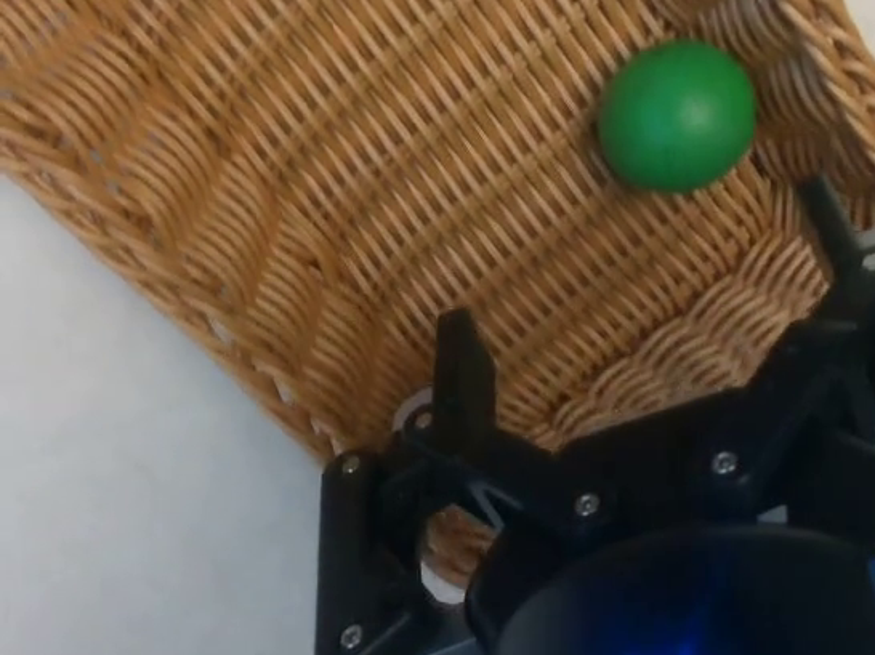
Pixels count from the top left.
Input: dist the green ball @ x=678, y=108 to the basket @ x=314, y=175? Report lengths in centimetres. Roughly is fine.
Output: Approx. 11 cm
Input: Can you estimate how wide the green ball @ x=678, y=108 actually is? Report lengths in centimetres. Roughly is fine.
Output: Approx. 5 cm
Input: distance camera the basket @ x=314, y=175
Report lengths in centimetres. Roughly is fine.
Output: Approx. 30 cm
